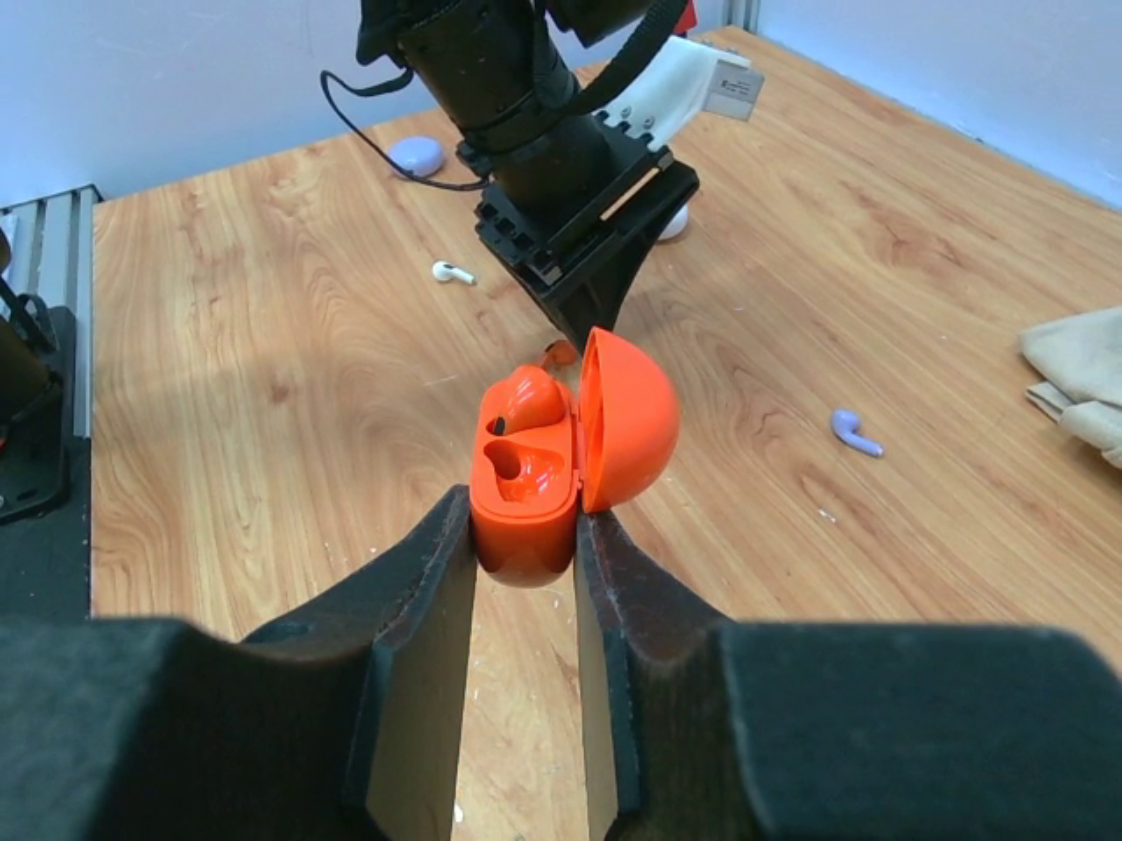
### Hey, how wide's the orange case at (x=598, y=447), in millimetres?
47mm

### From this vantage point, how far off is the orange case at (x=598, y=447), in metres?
0.121m

